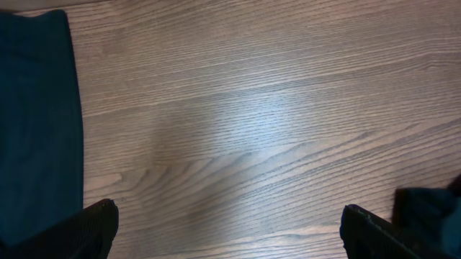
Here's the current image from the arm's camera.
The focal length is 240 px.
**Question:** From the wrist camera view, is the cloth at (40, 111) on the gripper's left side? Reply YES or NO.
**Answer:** YES

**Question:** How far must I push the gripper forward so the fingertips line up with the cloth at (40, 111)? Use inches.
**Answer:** 9.0 inches

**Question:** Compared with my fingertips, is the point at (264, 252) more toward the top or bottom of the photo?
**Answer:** bottom

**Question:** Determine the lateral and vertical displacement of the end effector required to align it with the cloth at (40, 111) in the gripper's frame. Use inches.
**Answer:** left: 10.4 inches and down: 1.8 inches

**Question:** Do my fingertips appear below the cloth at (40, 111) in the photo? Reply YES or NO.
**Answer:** YES

